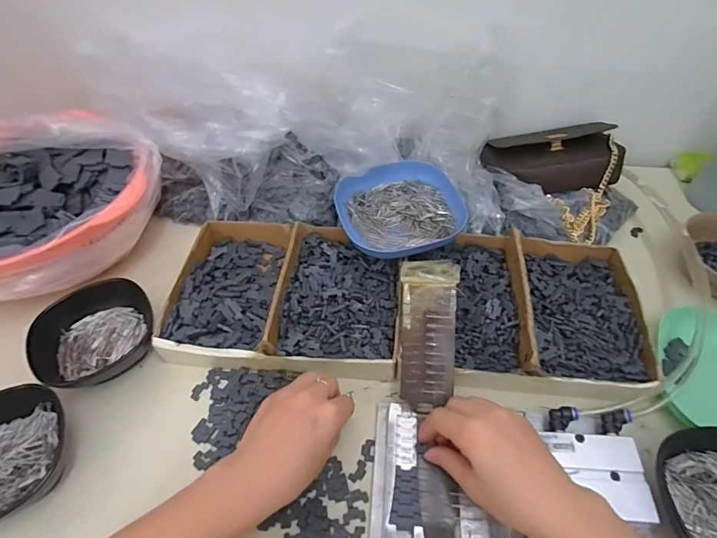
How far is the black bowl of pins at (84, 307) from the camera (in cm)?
44.6
